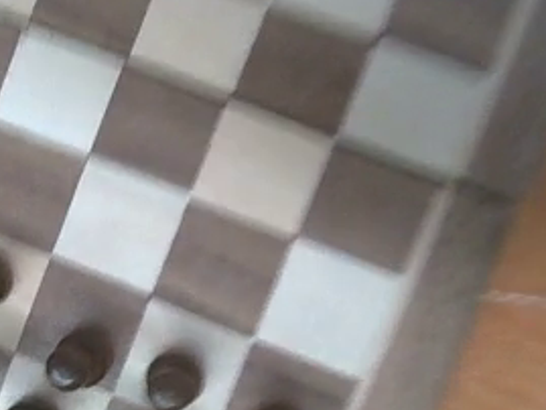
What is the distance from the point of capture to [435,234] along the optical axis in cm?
22.2

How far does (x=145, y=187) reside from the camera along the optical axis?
22.0 cm

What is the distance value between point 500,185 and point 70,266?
118 millimetres

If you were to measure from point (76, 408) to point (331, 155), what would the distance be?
0.327 ft

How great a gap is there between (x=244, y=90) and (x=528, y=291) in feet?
0.338

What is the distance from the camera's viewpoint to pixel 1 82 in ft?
0.721

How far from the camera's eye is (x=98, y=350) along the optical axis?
0.216 m

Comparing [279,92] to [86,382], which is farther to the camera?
[279,92]

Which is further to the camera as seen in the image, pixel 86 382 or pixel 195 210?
pixel 195 210

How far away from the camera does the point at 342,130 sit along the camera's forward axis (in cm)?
22.3

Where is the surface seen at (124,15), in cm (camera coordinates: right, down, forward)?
(-4.1, -5.3, 22.2)

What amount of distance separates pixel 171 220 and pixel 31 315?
4.8 centimetres

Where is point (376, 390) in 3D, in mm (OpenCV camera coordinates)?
(28, 50, 219)

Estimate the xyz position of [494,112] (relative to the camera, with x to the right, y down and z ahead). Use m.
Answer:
(0.057, -0.024, 0.225)

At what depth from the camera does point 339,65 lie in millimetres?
224

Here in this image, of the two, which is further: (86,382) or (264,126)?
(264,126)

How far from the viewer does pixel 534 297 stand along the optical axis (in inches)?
9.76

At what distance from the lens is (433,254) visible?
0.222 m

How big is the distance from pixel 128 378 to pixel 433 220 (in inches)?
3.66

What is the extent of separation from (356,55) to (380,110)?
0.053 ft

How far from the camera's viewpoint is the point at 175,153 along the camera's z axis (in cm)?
22.1
